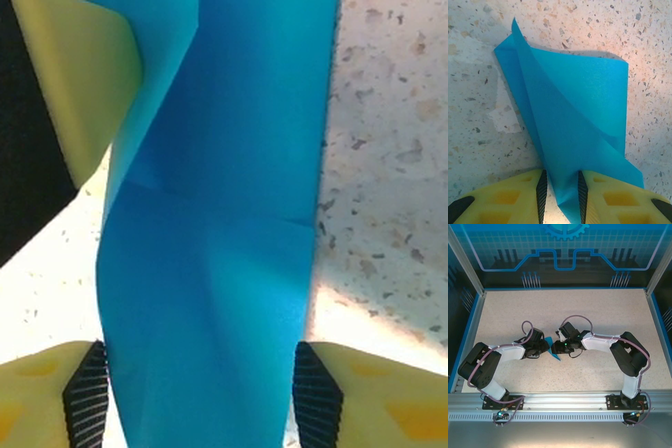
<question>Q: how far are the fingertips from the paper near [218, 246]? Round it.</question>
<answer>4 cm.</answer>
